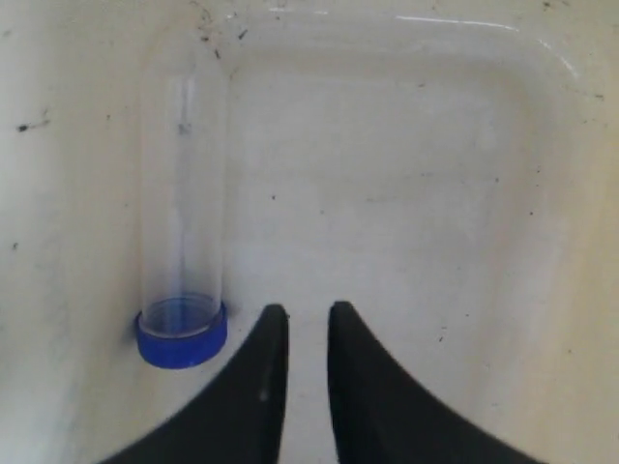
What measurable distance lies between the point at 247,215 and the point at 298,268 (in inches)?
1.16

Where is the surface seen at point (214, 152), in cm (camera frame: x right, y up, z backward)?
(-3.5, 2.2, -17.8)

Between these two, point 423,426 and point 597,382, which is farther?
point 597,382

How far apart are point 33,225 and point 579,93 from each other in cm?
16.2

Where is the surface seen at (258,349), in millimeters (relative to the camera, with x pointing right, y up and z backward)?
(-10, -27, -92)

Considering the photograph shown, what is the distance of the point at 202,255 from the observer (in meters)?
0.19

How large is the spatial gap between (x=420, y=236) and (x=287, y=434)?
0.371ft

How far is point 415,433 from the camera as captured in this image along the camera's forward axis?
0.07 metres

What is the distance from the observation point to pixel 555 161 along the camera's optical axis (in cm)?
15.7

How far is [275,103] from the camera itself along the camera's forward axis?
0.17 m

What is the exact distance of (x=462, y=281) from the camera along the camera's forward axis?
18.1cm

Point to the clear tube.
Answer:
(184, 194)

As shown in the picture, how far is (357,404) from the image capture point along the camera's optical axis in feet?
0.26

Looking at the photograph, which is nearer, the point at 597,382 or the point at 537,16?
the point at 537,16

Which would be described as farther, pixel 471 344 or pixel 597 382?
pixel 471 344

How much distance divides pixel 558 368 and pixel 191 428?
0.525 ft

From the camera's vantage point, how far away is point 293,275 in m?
0.19

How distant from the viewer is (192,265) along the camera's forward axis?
7.66 inches
